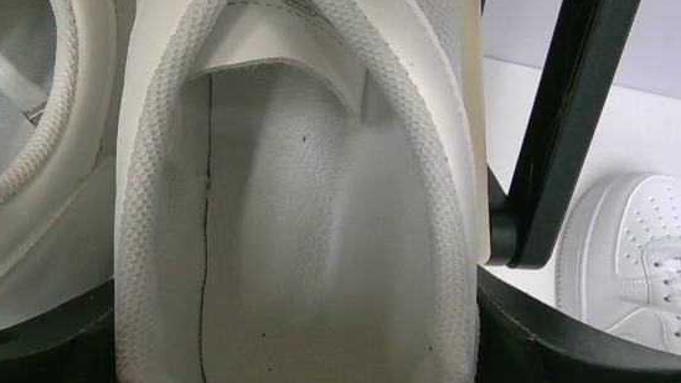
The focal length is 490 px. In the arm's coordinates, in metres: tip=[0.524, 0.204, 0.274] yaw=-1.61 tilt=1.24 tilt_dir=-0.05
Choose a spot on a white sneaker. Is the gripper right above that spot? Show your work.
White sneaker: at (295, 243)
Spot straight below the gripper: (312, 244)
Gap right in the image ≈ -0.005 m
Gap up in the image ≈ -0.008 m
Image right, in the arm's axes = (cos(yaw), sin(yaw)) = (cos(-1.61), sin(-1.61)) = (-0.039, -0.999)
Image up, in the arm's axes = (-sin(yaw), cos(yaw)) = (0.999, -0.039)
Move = gap right · image right + gap up · image up = -0.005 · (-0.039, -0.999) + (-0.008) · (0.999, -0.039) = (-0.008, 0.005) m
New position = tip + move = (0.524, 0.204) + (-0.008, 0.005) = (0.516, 0.209) m
Length of the move = √((-0.008)² + 0.005²) = 0.009 m
Lined up (within 0.02 m)? 0.009 < 0.02, so yes
